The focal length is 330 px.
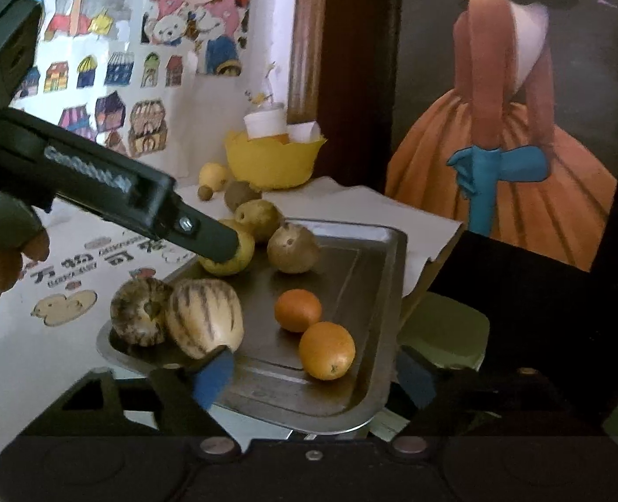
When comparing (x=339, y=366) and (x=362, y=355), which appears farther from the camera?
(x=362, y=355)

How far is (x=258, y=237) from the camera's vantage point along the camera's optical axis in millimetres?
364

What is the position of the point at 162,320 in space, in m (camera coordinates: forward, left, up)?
(0.199, 0.098, -0.045)

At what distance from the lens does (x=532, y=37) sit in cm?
49.7

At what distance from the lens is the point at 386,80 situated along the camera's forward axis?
75.2cm

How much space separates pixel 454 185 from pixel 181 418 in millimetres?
813

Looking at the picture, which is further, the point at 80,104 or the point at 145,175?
the point at 80,104

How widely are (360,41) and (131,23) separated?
57.1 centimetres

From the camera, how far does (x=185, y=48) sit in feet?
1.633

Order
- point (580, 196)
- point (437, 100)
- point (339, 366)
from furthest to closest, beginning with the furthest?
point (437, 100) > point (580, 196) > point (339, 366)

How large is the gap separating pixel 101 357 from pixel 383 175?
0.802 meters

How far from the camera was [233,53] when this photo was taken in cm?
59.6

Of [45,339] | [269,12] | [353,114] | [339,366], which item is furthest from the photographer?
[353,114]

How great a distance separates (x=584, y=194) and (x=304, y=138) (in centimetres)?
65.1

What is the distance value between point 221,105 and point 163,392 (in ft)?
2.187

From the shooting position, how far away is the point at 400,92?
74.4 cm

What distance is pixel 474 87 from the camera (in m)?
0.634

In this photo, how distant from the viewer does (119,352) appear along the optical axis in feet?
0.625

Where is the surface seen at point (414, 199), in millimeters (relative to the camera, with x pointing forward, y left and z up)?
(825, -277, 138)

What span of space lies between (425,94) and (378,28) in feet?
0.754

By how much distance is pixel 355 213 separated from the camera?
0.516 m

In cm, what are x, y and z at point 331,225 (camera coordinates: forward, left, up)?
(41.0, -2.8, 3.3)
